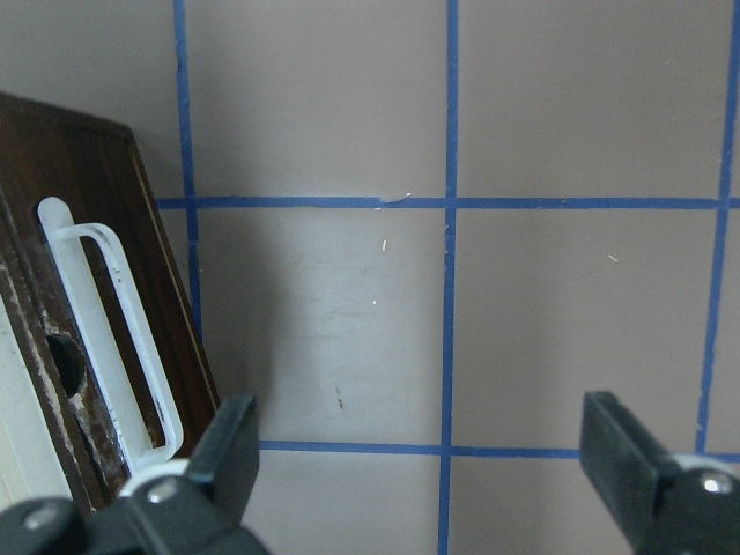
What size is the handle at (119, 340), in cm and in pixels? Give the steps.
Actual size ≈ 16.1 cm
Edge pixels: (78, 225), (162, 461)
Apparent size = √((162 − 78)² + (461 − 225)²) = 251 px
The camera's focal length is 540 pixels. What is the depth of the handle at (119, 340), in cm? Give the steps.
Depth = focal length × actual size ÷ apparent size = 540 × 16.1 ÷ 251 = 34.6 cm
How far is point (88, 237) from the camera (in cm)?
36.8
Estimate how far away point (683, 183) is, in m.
0.470
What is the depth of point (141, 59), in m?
0.474
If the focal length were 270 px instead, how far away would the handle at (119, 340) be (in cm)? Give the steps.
Depth = focal length × actual size ÷ apparent size = 270 × 16.1 ÷ 251 = 17.3 cm
